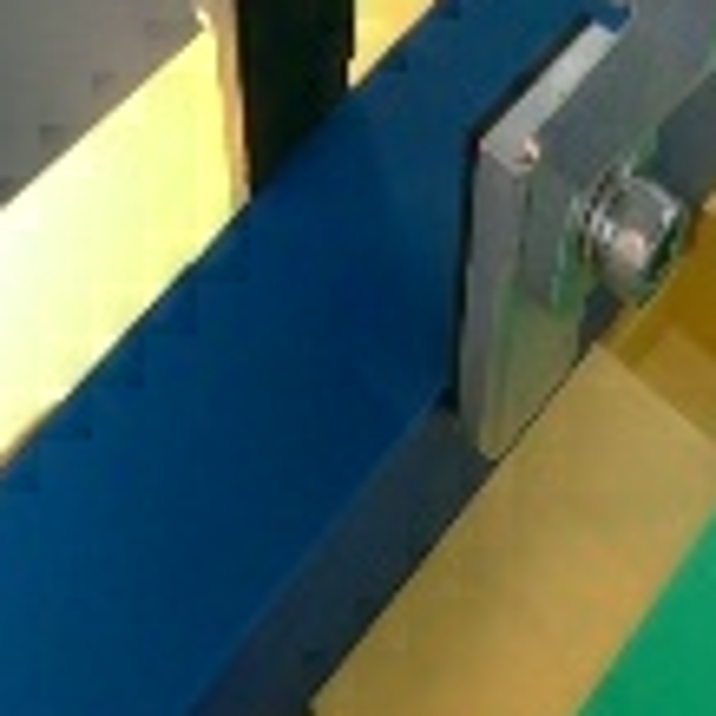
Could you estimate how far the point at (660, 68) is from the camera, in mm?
The depth is 122 millimetres.
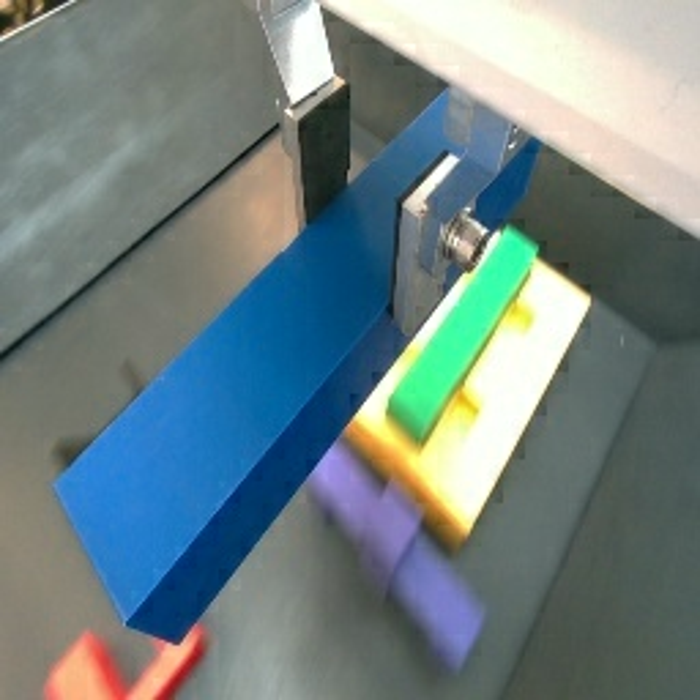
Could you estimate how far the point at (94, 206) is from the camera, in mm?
The depth is 516 millimetres.
